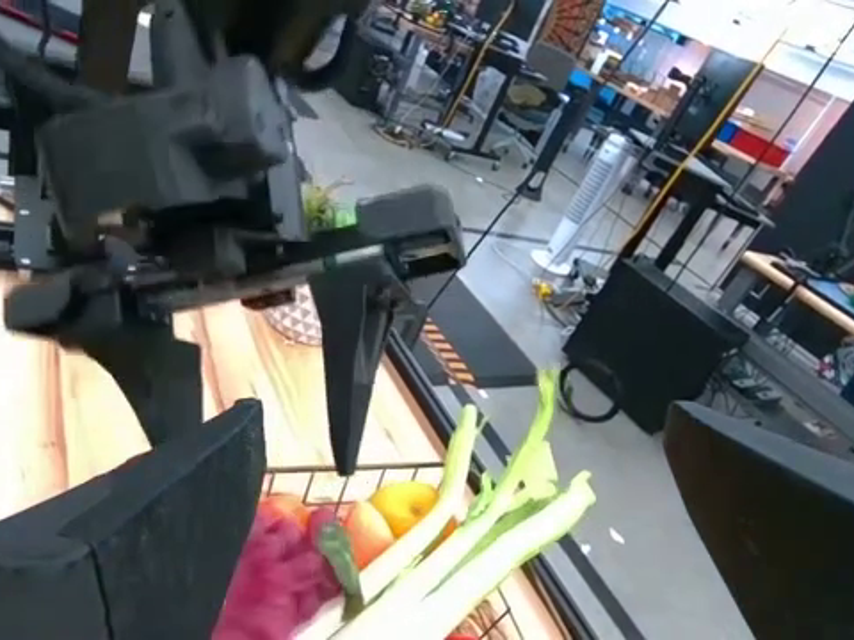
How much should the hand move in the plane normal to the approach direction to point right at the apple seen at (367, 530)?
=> Left 1.7 in; down 7.6 in
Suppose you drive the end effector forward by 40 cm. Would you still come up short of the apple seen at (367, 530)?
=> No
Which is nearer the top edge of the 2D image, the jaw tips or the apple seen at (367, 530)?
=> The jaw tips
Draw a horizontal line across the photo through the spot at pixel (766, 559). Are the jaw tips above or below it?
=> Above
